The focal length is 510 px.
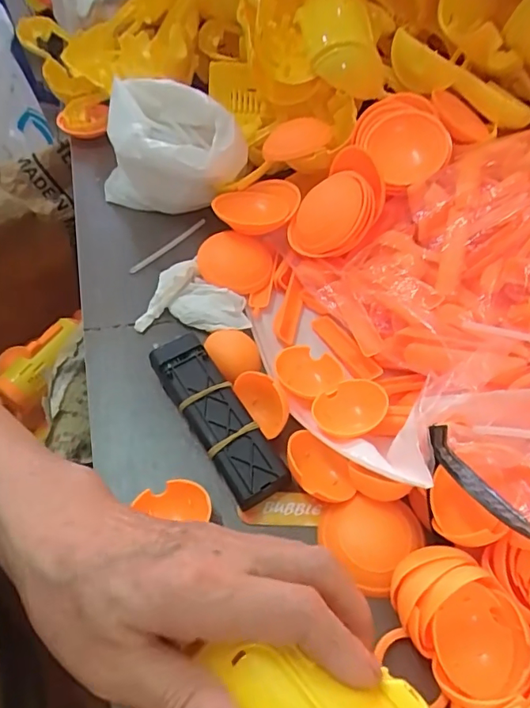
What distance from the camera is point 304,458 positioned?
0.942 feet

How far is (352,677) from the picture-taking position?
17.8cm

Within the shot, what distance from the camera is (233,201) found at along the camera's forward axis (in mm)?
381

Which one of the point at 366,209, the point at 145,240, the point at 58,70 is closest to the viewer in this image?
the point at 366,209

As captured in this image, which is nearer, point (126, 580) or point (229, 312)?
point (126, 580)

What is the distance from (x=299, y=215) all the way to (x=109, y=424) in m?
0.19

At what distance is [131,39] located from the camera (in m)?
0.47

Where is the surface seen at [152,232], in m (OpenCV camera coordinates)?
(-0.090, -0.096, 0.404)

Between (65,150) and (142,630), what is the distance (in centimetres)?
67.9

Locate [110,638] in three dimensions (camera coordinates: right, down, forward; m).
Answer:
(-0.051, 0.094, 0.168)

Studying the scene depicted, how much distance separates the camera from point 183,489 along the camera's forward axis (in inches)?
10.55

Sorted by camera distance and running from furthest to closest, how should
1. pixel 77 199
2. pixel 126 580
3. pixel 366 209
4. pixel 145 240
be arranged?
1. pixel 77 199
2. pixel 145 240
3. pixel 366 209
4. pixel 126 580

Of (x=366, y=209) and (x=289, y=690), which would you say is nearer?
(x=289, y=690)

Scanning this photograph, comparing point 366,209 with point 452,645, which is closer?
point 452,645

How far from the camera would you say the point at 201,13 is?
0.49 meters

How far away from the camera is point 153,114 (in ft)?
1.40

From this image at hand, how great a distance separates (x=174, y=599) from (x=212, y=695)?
0.103 feet

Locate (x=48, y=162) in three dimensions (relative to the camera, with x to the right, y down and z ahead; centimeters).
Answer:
(-30.1, -26.6, 70.7)

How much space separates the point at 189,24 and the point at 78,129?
0.480 feet

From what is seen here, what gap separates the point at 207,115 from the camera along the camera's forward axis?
15.54 inches

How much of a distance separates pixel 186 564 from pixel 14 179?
68.2cm

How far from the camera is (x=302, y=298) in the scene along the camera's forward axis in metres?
0.35

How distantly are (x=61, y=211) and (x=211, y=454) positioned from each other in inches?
22.47
